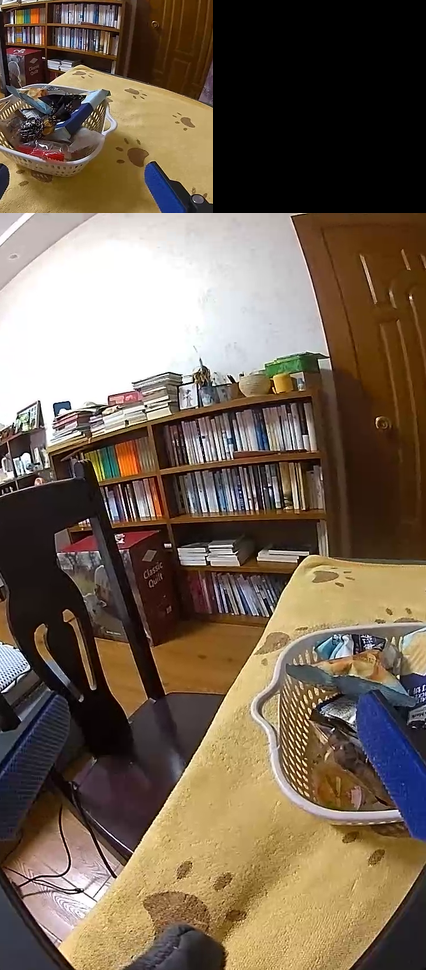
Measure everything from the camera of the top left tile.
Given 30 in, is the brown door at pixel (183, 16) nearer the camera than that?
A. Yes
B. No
B
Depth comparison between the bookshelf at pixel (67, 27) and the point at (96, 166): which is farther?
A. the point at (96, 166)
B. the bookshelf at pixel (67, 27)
B
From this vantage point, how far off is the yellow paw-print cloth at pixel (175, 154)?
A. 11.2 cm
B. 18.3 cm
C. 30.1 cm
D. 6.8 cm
C
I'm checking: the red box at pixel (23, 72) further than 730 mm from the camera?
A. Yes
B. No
A
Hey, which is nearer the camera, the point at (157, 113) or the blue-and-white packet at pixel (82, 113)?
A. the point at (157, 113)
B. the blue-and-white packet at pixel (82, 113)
B
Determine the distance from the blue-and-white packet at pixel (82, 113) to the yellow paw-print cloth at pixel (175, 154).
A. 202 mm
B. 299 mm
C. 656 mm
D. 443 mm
A
